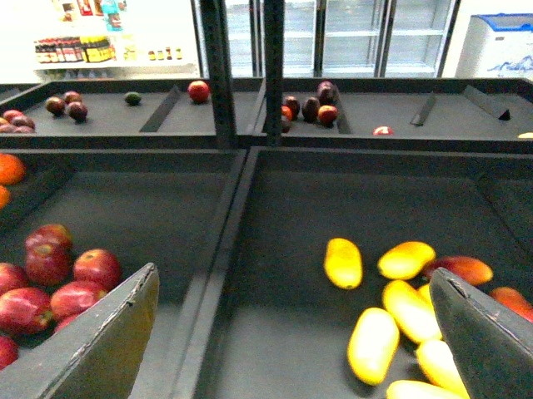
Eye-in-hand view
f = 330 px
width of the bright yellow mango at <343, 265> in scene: 7 cm
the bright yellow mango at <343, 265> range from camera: 61 cm
